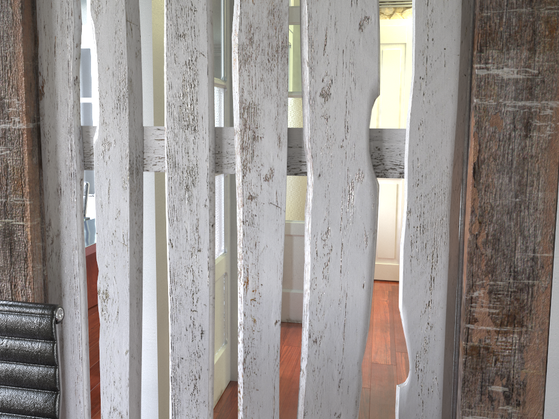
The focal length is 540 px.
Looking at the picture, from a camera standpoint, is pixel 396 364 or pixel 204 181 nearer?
pixel 204 181

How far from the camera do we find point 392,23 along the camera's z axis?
14.7 ft

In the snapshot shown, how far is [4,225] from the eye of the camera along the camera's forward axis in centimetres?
144

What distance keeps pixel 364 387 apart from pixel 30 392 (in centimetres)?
213

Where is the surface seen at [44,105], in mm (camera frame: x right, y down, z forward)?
(-623, -277, 1406)

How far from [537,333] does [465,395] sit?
22 cm

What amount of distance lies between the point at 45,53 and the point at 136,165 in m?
0.38

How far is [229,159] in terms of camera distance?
1.36m

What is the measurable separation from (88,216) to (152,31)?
3695 millimetres

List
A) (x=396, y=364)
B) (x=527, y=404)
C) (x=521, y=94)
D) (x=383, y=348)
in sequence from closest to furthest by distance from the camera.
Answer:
(x=521, y=94)
(x=527, y=404)
(x=396, y=364)
(x=383, y=348)

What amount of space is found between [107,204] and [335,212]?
60cm

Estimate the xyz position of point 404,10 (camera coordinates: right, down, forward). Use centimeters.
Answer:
(106, -169, 448)

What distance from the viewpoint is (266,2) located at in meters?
1.26

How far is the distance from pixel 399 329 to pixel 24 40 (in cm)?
308

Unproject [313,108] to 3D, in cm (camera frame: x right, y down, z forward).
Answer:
(8, -24, 128)

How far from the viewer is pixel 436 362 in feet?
4.34

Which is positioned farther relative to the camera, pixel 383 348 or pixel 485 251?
pixel 383 348

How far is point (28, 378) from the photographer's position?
113 cm

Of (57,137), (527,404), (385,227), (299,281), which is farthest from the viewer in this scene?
(385,227)

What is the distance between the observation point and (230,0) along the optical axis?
2.67 m

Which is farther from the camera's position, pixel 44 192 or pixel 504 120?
pixel 44 192

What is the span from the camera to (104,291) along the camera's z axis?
1.46 m

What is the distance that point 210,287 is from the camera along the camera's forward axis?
1.41m
